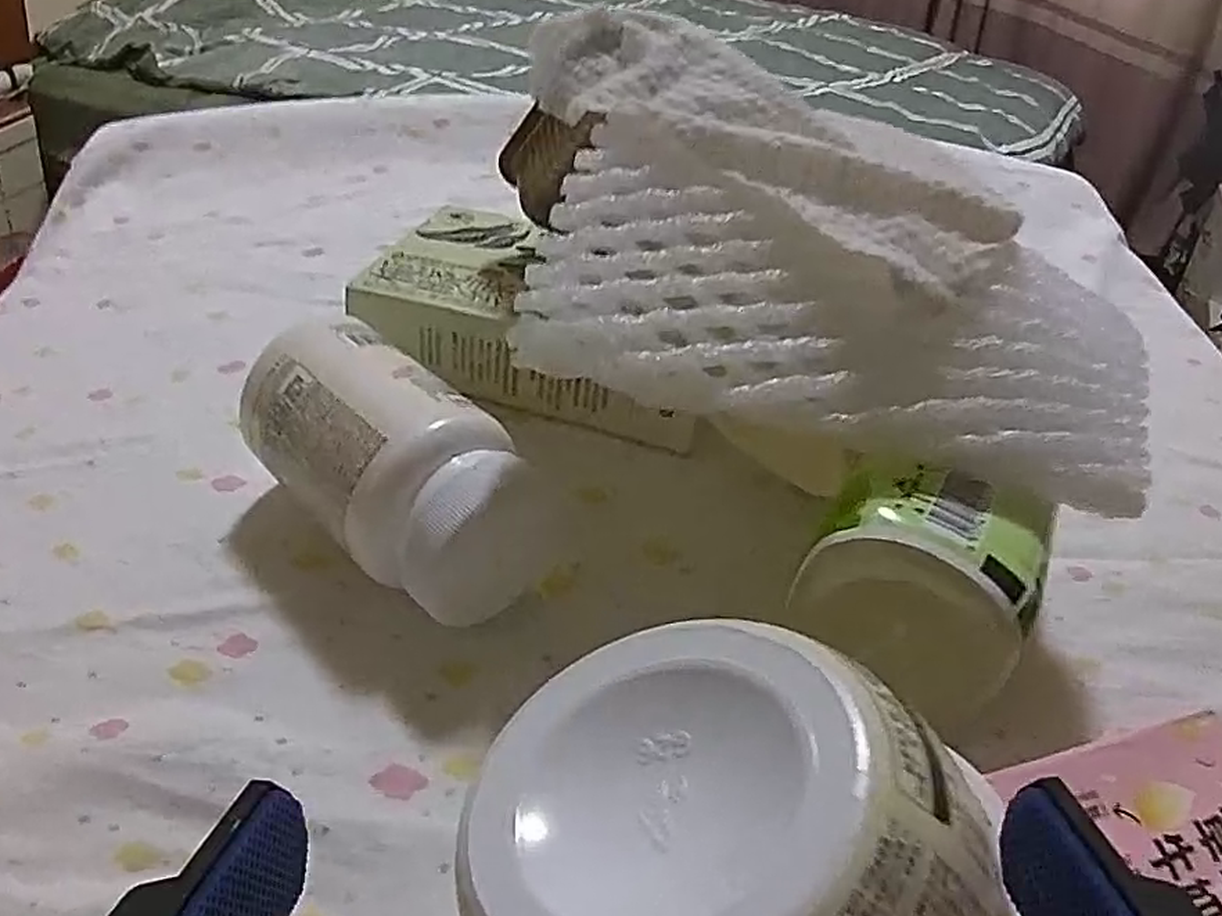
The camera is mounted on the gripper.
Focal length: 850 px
Prompt: Which side of the white bottle at <387, 466>, right or left from the camera's view, is nearer to the green-labelled jar at <927, 570> for a hand to reach in?
Response: right

Prompt: If the camera swivels sideways, in which direction, right or left, does the green-labelled jar at <927, 570> get centred before it is lost?
Response: right

